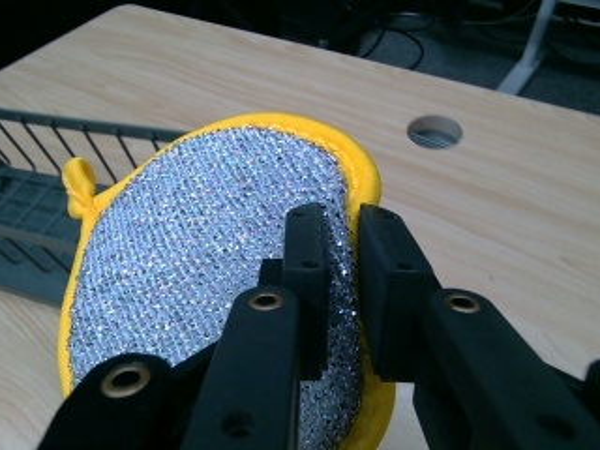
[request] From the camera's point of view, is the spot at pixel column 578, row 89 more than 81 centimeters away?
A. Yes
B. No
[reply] A. Yes
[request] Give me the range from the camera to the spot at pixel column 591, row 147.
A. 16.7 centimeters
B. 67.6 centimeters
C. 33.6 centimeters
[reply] C. 33.6 centimeters
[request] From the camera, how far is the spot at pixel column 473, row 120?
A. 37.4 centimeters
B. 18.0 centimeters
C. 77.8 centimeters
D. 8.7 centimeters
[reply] A. 37.4 centimeters
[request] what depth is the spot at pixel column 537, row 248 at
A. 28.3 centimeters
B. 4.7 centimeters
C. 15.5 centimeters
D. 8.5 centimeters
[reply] A. 28.3 centimeters
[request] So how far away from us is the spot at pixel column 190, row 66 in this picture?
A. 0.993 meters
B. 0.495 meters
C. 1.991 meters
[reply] B. 0.495 meters
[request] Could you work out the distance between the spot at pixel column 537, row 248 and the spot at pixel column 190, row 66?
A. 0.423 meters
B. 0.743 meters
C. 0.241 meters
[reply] A. 0.423 meters
